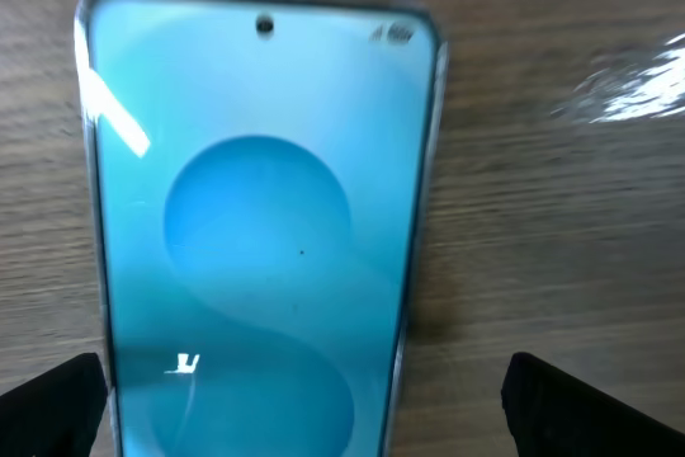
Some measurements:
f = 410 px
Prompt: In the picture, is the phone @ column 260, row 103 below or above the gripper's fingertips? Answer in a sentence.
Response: In the picture, the phone @ column 260, row 103 is above the gripper's fingertips.

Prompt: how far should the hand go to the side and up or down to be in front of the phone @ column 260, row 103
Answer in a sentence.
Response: The planar move that aligns the end effector with the phone @ column 260, row 103 is 9 millimeters to the left and 58 millimeters up.

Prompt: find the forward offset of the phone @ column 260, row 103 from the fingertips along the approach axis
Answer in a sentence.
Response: For the fingertips to be even with the phone @ column 260, row 103, the arm must advance 17 millimeters.

